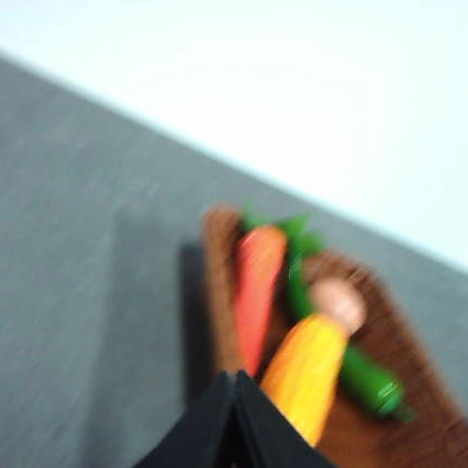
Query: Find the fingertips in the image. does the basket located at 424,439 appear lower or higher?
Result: In the image, the basket located at 424,439 appears lower than the fingertips.
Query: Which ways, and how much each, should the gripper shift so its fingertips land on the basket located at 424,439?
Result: Head 13.6 cm to the right, 17.3 cm down and 18.8 cm forward.
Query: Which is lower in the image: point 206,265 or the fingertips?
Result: The fingertips are lower in the image.
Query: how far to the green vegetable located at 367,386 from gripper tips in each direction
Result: 10.1 cm to the right, 15.0 cm down and 22.0 cm forward from the fingertips.
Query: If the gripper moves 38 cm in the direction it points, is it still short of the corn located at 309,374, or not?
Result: no
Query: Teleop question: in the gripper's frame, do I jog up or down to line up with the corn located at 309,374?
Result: In the tool frame, the vertical direction toward the corn located at 309,374 is down.
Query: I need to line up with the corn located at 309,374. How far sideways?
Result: 4.8 cm to the right.
